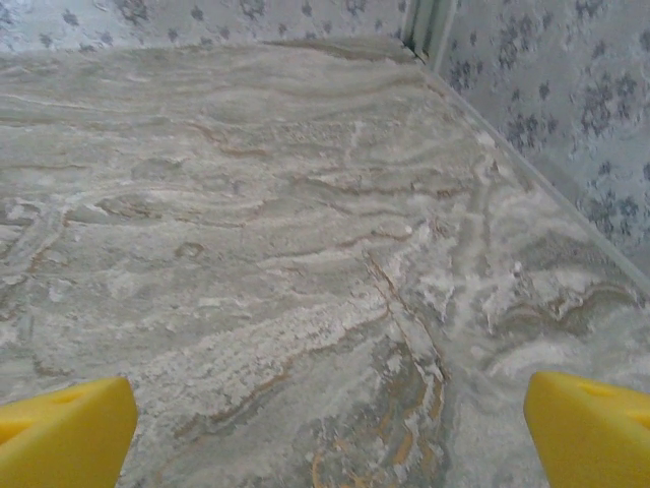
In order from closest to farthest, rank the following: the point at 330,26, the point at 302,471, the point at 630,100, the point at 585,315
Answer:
the point at 302,471 < the point at 585,315 < the point at 630,100 < the point at 330,26

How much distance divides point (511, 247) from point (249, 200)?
0.16 m

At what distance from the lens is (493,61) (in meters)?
0.40

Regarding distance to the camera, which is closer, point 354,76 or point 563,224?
point 563,224

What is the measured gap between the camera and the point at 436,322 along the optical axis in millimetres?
193

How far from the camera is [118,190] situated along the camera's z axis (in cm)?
24.0

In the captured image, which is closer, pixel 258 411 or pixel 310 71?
pixel 258 411

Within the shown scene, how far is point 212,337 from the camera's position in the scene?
0.18 m

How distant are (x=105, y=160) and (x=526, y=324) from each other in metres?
0.27

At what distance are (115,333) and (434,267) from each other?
0.16 metres

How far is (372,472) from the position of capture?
0.15 metres

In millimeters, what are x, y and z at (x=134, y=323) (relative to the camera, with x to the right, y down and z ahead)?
(-88, 36, 181)

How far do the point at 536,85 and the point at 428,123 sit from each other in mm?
122

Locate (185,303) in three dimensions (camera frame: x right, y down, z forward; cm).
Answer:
(-6.8, 2.8, 19.0)

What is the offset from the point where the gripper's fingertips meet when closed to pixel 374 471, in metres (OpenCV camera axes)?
(0.017, 0.049, 0.054)

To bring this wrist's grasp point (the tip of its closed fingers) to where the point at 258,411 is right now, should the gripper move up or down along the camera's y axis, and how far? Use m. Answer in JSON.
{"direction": "down", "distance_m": 0.032}

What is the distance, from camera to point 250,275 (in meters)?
0.20

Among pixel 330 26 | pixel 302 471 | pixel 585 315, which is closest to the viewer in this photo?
pixel 302 471

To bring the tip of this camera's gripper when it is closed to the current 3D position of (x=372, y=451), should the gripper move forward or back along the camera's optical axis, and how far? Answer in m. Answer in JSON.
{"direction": "forward", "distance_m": 0.059}

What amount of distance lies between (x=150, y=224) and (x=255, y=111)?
0.14m

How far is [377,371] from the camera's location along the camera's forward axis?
174mm

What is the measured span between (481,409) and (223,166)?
8.03 inches

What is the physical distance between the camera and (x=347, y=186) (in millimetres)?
257

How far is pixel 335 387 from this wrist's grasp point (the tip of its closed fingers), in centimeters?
7.9

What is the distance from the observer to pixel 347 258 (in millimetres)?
216

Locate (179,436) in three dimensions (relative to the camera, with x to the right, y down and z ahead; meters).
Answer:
(-0.056, 0.074, 0.151)
